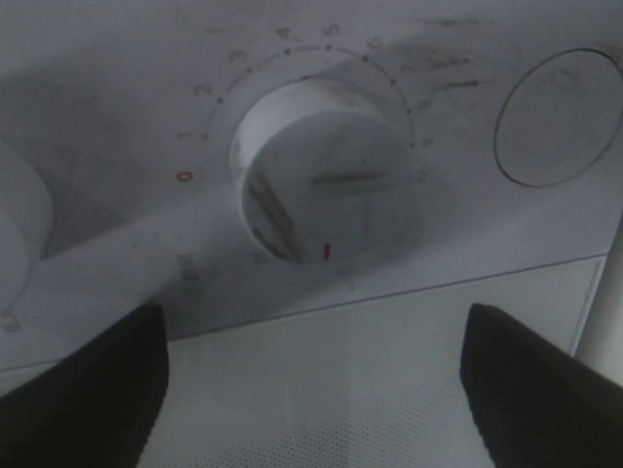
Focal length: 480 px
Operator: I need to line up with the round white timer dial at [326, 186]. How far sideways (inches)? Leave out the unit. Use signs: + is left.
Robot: -0.1
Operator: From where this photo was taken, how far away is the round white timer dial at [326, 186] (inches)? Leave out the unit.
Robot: 3.8
